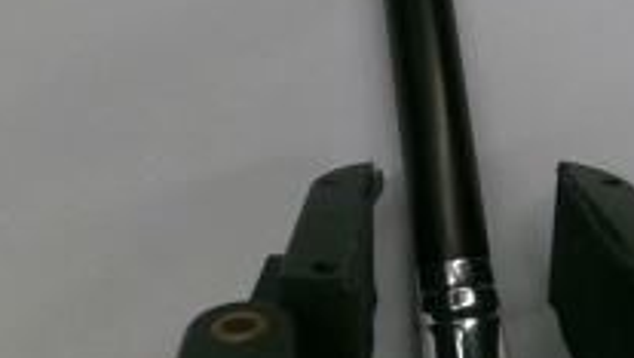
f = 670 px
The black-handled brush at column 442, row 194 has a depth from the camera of 9.0 cm.
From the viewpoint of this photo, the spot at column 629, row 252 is 6.7 cm away.
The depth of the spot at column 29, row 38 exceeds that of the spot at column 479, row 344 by 4.4 cm.
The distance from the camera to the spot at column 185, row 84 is 12.3 cm.
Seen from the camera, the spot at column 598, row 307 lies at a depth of 7.4 cm.
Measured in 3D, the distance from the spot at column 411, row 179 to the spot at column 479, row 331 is 2.3 cm.
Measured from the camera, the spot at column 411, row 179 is 9.3 cm away.
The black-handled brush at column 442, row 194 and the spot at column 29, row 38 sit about 8.4 cm from each other.
